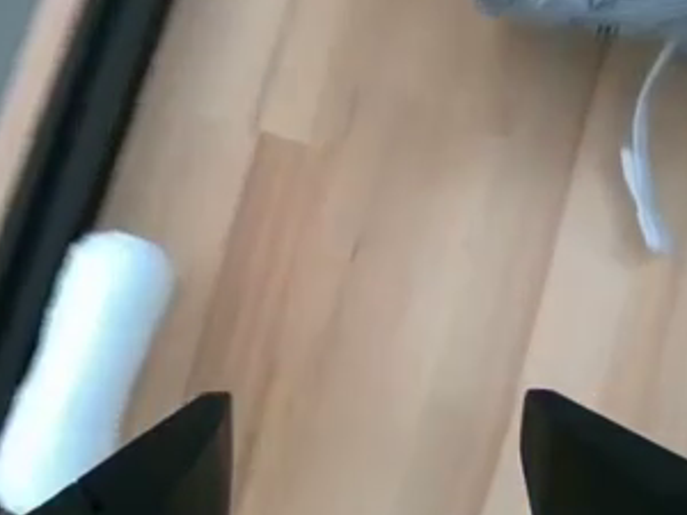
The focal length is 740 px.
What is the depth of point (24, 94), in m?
0.216
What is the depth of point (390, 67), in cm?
22.2
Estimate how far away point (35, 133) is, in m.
0.206
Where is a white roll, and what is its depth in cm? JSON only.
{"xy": [117, 280], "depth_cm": 19.5}
